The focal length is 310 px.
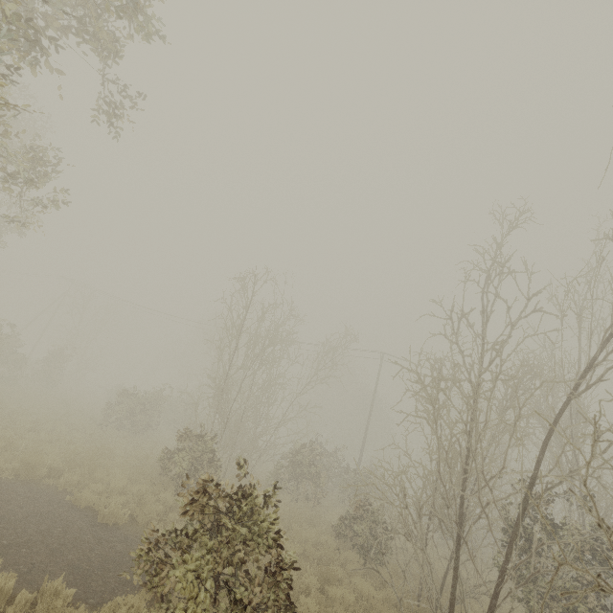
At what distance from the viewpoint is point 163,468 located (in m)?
11.9

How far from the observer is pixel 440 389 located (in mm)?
7203

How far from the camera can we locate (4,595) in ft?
15.7

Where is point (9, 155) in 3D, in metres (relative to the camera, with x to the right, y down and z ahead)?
(-6.08, -3.08, 6.27)

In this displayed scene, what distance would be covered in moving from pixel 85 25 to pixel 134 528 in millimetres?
12295

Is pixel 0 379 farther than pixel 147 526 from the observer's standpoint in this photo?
Yes

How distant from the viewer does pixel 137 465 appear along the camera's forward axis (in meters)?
13.8

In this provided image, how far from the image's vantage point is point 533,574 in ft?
19.4

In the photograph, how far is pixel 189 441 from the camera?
11977 mm

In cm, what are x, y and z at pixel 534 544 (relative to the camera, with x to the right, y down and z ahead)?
(445, 464, 597)

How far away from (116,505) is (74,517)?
951 millimetres

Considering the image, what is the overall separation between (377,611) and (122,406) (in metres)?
17.3

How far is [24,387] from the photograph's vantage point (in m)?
23.9

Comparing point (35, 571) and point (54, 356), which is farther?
point (54, 356)

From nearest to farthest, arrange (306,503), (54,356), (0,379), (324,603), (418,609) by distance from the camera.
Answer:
(324,603) < (418,609) < (306,503) < (0,379) < (54,356)

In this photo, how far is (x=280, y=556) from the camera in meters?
5.12

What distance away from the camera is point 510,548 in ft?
20.2

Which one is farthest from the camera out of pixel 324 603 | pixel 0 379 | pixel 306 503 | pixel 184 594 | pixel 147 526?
pixel 0 379

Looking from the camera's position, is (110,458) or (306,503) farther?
(306,503)

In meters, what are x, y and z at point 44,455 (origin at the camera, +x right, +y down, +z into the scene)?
(-9.07, 5.16, 10.61)
